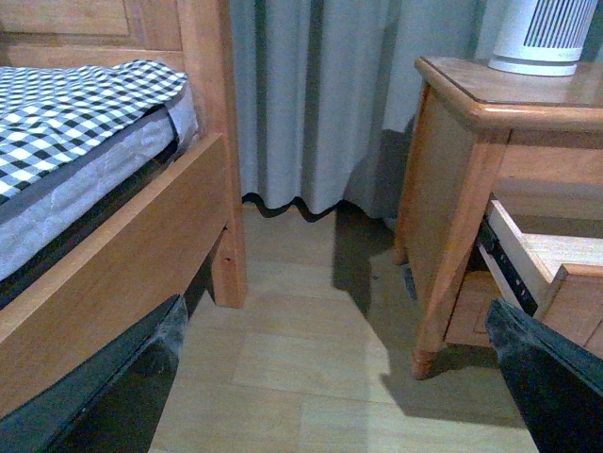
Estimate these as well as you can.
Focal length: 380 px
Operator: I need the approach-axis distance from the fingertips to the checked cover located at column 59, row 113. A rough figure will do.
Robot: The checked cover located at column 59, row 113 is 27 centimeters ahead.
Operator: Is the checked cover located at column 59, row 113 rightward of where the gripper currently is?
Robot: no
